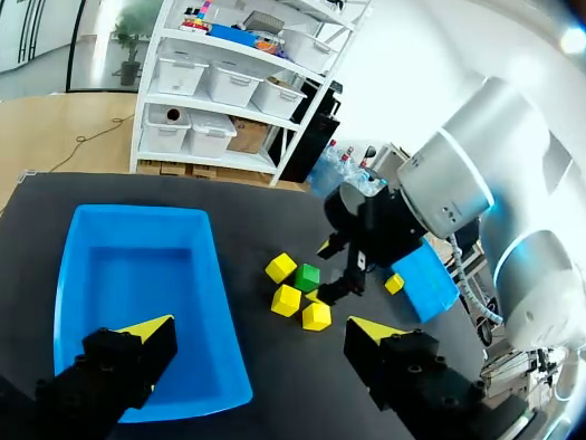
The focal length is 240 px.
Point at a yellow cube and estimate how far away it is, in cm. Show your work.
Pixel: (287, 298)
Edges: (282, 314), (291, 287)
Size in pixels = √((291 - 282)² + (314 - 287)²) = 28 px
True size ≈ 3.9 cm
Distance = focal length × true size / size in pixels = 240 × 3.9 / 28 = 33.4 cm
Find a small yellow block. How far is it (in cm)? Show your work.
Pixel: (279, 268)
Edges: (271, 278), (290, 258)
Size in pixels = √((290 - 271)² + (278 - 258)²) = 28 px
True size ≈ 4.2 cm
Distance = focal length × true size / size in pixels = 240 × 4.2 / 28 = 36.0 cm
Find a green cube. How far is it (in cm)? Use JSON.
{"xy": [307, 279], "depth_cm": 34.5}
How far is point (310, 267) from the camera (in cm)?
36.4
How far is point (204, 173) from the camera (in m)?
1.61
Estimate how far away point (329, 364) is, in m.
0.29
